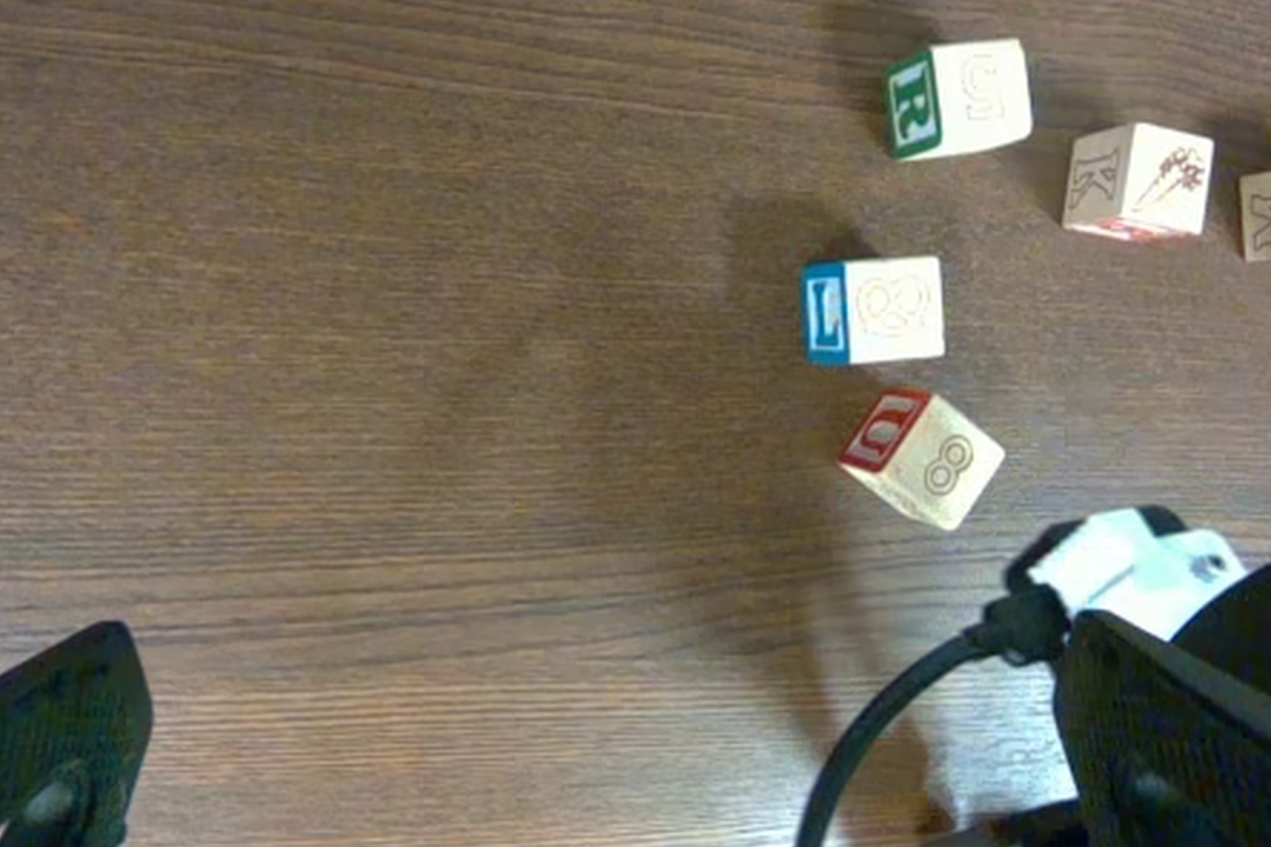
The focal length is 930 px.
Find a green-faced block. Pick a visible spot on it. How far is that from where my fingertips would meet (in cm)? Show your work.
Where the fingertips would meet: at (600, 668), depth ≈ 9.5 cm
Green-faced block: at (914, 124), depth ≈ 28.7 cm
Ahead = object depth - fingertip depth = 28.7 - 9.5 = 19.2 cm
Right of the fingertips ≈ 9.5 cm
Down from the fingertips ≈ -10.0 cm
Distance = sqrt(ahead^2 + right^2 + down^2) = sqrt(19.2^2 + 9.5^2 + (-10.0)^2) = 23.6 cm
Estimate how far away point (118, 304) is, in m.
0.26
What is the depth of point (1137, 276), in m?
0.32
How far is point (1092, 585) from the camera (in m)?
0.21
